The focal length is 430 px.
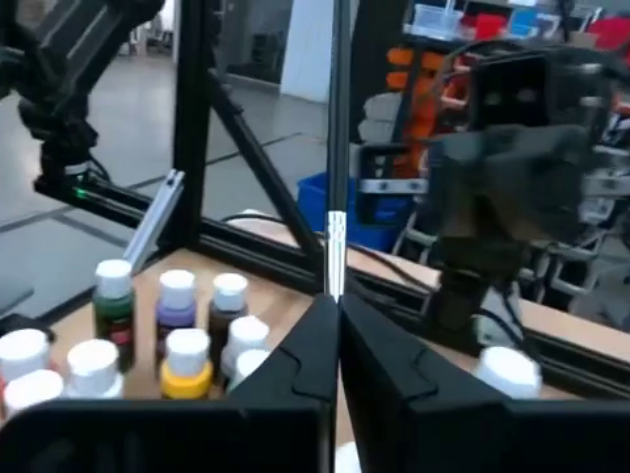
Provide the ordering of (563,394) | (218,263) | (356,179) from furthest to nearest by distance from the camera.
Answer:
1. (218,263)
2. (563,394)
3. (356,179)

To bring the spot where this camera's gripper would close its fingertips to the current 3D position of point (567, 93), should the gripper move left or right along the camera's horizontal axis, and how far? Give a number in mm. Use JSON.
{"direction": "right", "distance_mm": 154}

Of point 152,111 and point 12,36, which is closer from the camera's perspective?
point 12,36

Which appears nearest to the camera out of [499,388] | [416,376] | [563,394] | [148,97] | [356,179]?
[416,376]

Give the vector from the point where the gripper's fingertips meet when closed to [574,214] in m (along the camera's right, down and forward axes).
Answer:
(0.124, -0.030, 0.107)

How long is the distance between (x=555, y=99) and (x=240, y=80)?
5383mm

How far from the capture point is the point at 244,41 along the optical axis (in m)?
4.97

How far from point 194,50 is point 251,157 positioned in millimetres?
130

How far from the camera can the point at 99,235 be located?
2.21m

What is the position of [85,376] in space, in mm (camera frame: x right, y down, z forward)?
(-133, 81, 238)

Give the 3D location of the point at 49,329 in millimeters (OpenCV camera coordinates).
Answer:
(-248, 86, 382)

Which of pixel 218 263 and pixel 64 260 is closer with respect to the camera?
pixel 218 263

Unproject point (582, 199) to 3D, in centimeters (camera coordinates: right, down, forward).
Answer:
(13.5, -1.9, 22.1)

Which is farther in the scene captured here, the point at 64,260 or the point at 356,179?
the point at 64,260

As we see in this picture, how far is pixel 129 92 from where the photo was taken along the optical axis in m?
5.01

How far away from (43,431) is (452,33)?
239.7 cm

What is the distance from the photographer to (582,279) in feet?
6.63

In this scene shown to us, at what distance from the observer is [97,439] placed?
0.04 meters

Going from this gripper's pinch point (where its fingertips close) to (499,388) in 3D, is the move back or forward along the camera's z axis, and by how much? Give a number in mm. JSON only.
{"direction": "forward", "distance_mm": 98}

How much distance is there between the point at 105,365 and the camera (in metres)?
0.24

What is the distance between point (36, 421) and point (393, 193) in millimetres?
265

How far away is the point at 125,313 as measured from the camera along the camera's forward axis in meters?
0.34

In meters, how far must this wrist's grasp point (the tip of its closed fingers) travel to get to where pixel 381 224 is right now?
0.20

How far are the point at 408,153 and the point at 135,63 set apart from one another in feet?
18.70

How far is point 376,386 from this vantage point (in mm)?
71

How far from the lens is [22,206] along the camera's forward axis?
232.6 centimetres

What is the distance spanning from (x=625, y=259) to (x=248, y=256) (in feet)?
10.39
